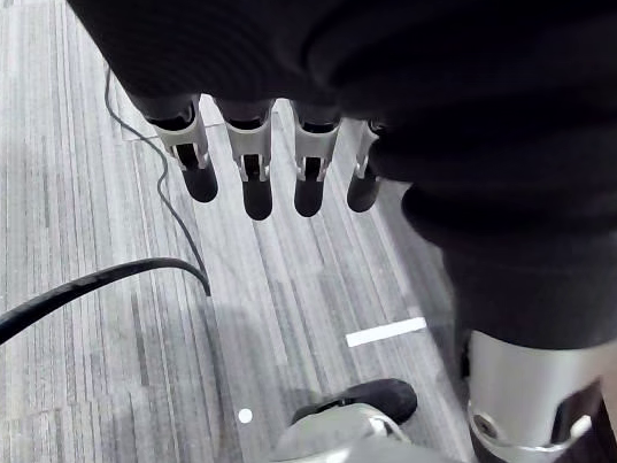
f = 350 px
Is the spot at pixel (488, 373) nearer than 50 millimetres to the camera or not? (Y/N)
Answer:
N
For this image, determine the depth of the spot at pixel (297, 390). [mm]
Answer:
546
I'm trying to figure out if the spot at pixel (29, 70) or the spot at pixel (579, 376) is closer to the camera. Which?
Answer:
spot at pixel (579, 376)
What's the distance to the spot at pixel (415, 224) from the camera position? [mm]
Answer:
69
